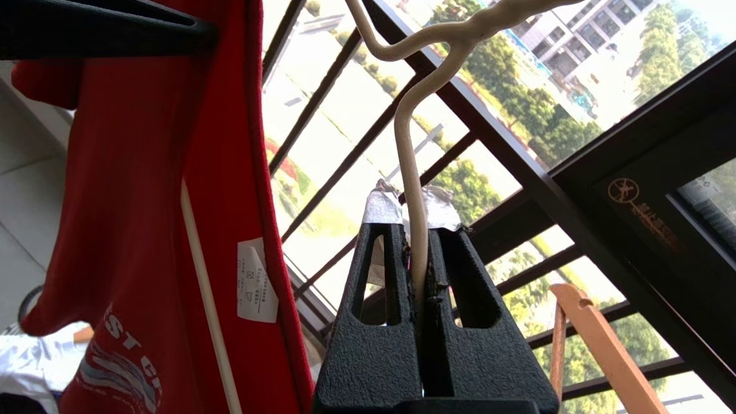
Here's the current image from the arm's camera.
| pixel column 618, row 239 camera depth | 532 millimeters |
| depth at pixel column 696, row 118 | 442 millimeters |
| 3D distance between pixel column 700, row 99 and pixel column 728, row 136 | 49 millimeters |
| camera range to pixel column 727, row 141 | 436 millimeters |
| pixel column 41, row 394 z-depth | 754 millimeters |
